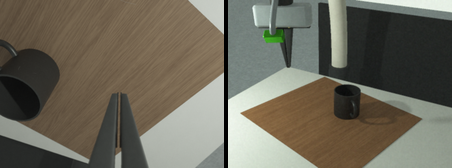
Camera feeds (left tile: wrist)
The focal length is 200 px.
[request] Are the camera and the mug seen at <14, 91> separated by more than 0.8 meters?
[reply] no
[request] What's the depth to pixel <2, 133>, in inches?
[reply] Relative to the camera, pixel <2, 133> sits at a depth of 18.5 inches.
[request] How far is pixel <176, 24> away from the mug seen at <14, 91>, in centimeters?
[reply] Straight-line distance, pixel <176, 24> to the mug seen at <14, 91>: 28.7 centimeters.
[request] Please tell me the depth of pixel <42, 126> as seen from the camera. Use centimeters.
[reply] Looking through the camera, pixel <42, 126> is about 43.9 centimeters away.
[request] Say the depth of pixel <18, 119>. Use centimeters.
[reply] The camera is separated from pixel <18, 119> by 31.5 centimeters.
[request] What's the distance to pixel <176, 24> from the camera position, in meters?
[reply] The distance between the lens and pixel <176, 24> is 0.295 meters.
